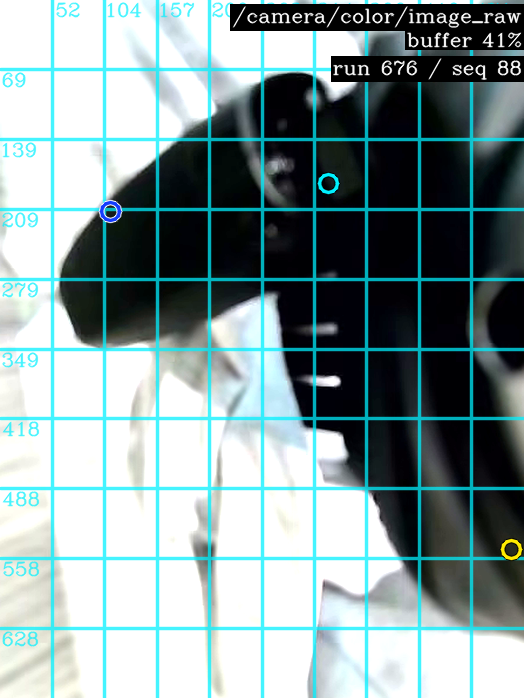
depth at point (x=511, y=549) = 0.093 metres
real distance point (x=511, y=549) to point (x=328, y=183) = 0.101 metres
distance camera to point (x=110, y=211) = 0.074 metres
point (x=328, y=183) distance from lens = 0.058 metres
